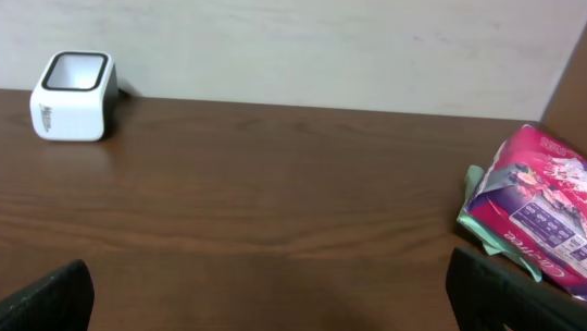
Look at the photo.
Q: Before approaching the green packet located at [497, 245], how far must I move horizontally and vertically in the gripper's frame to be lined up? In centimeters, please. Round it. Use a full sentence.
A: It's 22 cm to the right and 14 cm down in the gripper's frame.
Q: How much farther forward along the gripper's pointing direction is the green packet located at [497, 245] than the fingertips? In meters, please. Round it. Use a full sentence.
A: The fingertips would draw even with the green packet located at [497, 245] after a forward move of 0.19 m.
